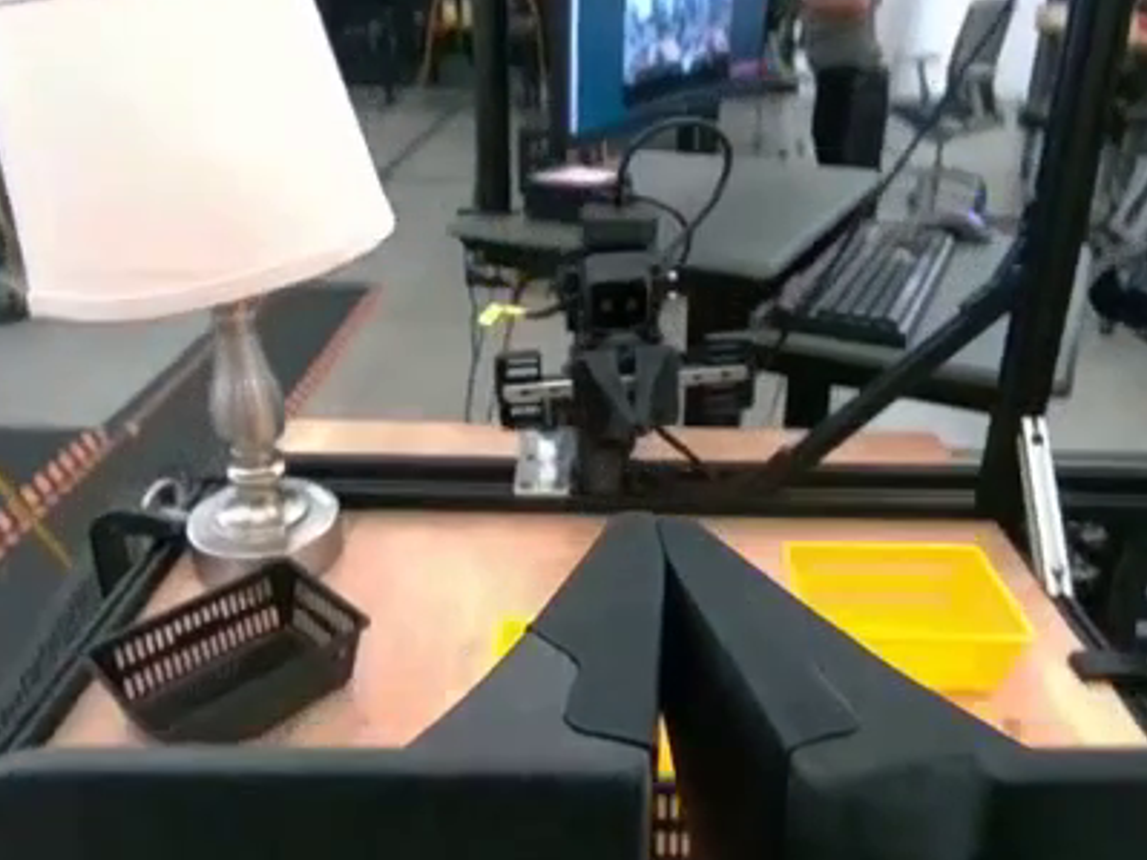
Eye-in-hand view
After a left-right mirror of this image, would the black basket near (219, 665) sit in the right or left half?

Right

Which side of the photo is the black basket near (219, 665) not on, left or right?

Right

